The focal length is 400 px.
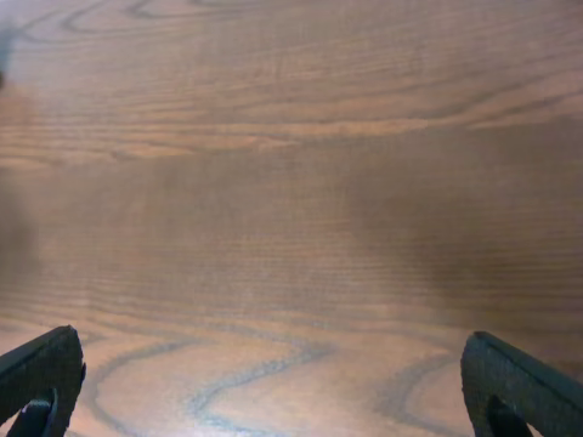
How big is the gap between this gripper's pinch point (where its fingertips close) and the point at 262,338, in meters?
0.209

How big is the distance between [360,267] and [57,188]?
327 millimetres

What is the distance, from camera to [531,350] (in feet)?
0.843

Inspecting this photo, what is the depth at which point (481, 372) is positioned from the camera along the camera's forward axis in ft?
0.295

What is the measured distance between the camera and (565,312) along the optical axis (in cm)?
26.2

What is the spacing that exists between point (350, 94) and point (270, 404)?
0.275 metres

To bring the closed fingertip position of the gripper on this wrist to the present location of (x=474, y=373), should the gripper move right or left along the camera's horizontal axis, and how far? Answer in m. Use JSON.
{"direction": "right", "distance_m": 0.048}

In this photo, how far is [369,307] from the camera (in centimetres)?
28.9

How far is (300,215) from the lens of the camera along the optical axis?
33.1cm

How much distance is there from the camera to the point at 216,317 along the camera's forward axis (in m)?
0.310

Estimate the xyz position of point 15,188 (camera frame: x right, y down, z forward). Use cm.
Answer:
(-31.0, -3.3, 42.2)

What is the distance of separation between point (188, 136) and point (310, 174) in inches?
5.43

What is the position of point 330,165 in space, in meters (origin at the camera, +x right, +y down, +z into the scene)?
(0.034, -0.046, 0.345)

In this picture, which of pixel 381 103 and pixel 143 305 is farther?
pixel 381 103

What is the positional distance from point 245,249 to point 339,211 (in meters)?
0.083

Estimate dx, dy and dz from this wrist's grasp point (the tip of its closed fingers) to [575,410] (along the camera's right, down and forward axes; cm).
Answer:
(5.0, -0.4, -3.0)

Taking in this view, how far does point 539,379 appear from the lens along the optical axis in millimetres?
73

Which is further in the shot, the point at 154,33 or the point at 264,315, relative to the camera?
the point at 154,33

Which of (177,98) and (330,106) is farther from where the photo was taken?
(177,98)

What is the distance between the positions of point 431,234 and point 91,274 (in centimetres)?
29.6

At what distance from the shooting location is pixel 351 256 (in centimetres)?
30.8

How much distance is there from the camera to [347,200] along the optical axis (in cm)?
32.8

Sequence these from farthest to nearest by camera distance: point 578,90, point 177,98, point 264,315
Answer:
point 177,98 > point 578,90 > point 264,315

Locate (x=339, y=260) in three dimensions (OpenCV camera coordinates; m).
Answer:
(0.037, 0.032, 0.308)

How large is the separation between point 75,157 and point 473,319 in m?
0.413

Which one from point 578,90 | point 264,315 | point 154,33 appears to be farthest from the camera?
point 154,33

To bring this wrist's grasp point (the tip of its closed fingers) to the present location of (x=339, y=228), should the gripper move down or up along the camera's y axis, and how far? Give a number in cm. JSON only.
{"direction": "up", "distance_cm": 2.6}
